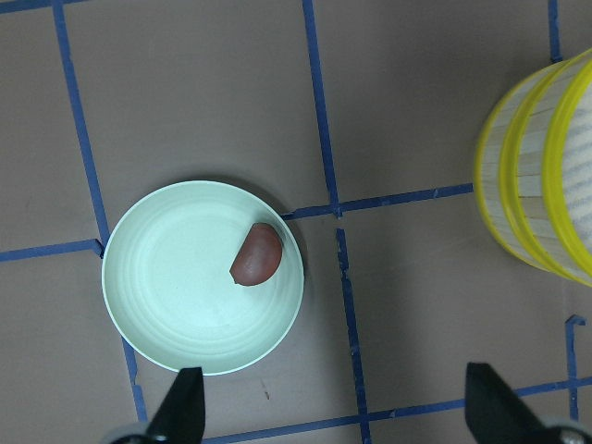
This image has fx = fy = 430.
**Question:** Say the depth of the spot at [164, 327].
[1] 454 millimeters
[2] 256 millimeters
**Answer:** [1]

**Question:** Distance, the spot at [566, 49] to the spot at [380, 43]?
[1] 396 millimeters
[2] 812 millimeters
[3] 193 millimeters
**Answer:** [3]

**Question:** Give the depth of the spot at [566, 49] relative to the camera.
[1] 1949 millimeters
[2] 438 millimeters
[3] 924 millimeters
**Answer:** [2]

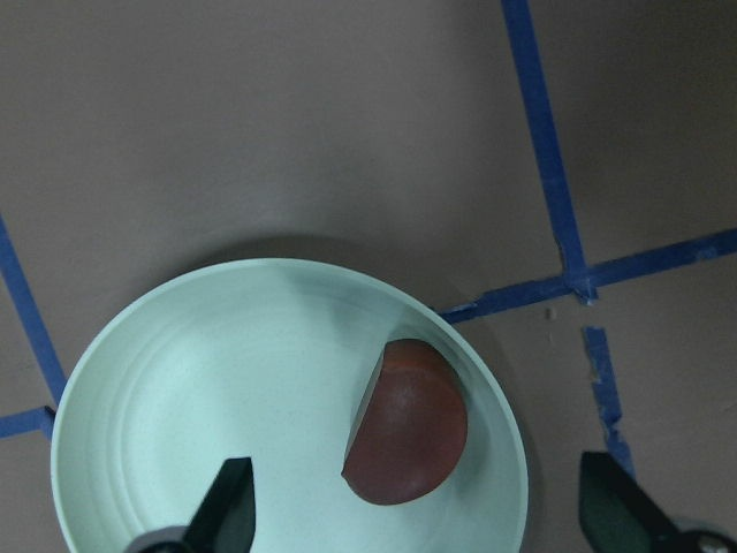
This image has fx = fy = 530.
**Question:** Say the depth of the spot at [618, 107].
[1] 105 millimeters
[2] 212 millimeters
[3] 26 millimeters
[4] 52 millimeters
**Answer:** [2]

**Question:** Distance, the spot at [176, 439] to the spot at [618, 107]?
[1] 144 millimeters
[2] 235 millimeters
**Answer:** [2]

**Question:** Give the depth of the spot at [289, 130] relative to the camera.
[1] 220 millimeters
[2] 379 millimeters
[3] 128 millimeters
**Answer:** [1]

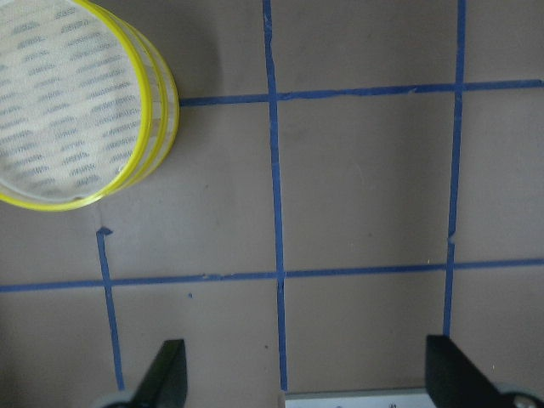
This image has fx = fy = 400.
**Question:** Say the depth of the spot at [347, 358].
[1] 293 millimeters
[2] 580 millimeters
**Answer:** [2]

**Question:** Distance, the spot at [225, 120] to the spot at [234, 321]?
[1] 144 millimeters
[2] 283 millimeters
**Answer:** [2]

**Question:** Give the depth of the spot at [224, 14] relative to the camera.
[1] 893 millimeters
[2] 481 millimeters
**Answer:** [2]

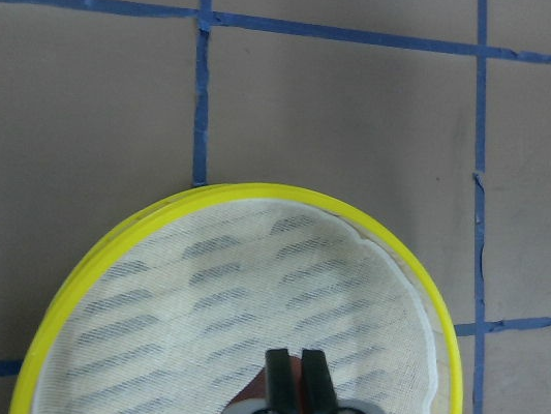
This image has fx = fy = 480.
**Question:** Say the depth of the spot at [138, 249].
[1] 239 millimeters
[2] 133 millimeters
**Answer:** [1]

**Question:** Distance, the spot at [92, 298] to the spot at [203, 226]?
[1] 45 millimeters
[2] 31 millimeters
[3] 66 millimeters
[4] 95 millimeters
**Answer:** [3]

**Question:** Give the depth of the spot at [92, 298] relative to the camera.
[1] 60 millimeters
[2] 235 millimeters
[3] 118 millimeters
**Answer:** [2]

